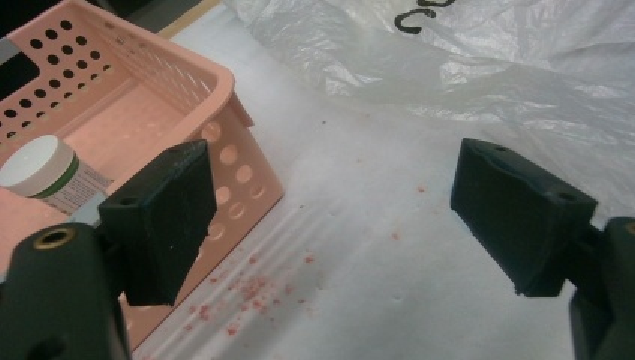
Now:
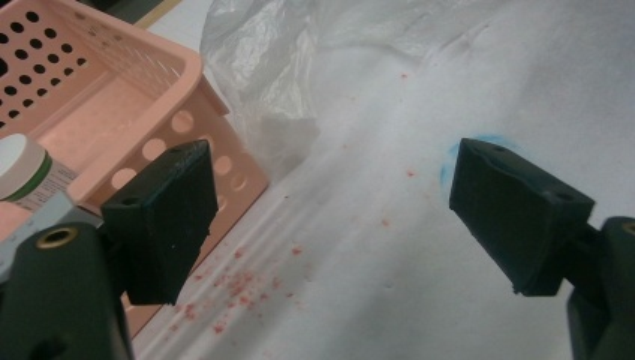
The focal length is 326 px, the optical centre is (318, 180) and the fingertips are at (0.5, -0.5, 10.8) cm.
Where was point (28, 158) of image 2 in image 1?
[59, 157]
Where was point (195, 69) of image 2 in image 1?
[227, 86]
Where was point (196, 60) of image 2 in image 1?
[228, 77]
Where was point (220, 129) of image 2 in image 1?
[244, 140]
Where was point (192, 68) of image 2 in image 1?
[224, 84]
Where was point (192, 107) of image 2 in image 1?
[221, 120]
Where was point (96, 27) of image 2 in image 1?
[123, 36]
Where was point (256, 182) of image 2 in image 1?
[273, 191]
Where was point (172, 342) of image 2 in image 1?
[186, 342]
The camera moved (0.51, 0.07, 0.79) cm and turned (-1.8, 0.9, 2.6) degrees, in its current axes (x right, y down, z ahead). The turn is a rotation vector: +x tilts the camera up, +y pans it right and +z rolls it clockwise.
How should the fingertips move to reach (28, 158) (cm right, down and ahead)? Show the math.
Match in image 1: (59, 157)
Lens distortion: small
With the camera's turn undone = (59, 157) rotated by (1.8, -0.9, -2.6) degrees = (49, 158)
Parallax in x = 49 − 28 = 21 px
Pixels from centre = 49 − 318 = -269 px
Depth = (focal length × move right − pixels from centre × move ahead) ÷ parallax = (326 × 0.51 − (-269) × 0.79) ÷ 21 = (166.26 − (-212.51)) ÷ 21 = 378.77 ÷ 21 = 18.0 cm
Right of the camera ≈ -16.2 cm
Down from the camera ≈ -1.3 cm
Offset = (right, down, depth) − fingertips = (-16.2, -1.3, 18.0) − (0.5, -0.5, 10.8) = (-16.7, -0.8, 7.2) cm
Would closing now pinch that exact spot? no
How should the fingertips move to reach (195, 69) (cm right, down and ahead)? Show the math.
Match in image 1: (227, 86)
Lens distortion: small
With the camera's turn undone = (227, 86) rotated by (1.8, -0.9, -2.6) degrees = (216, 79)
Parallax in x = 216 − 195 = 21 px
Pixels from centre = 216 − 318 = -102 px
Depth = (focal length × move right − pixels from centre × move ahead) ÷ parallax = (326 × 0.51 − (-102) × 0.79) ÷ 21 = (166.26 − (-80.58)) ÷ 21 = 246.84 ÷ 21 = 11.8 cm
Right of the camera = (x − centre x) × depth ÷ focal length = (195 − 318) × 11.8 ÷ 326 = -4.5 cm
Down from the camera = (y − centre y) × depth ÷ focal length = (69 − 180) × 11.8 ÷ 326 = -4.0 cm
Offset = (right, down, depth) − fingertips = (-4.5, -4.0, 11.8) − (0.5, -0.5, 10.8) = (-5.0, -3.5, 1.0) cm
Would closing now pinch that exact spot? no
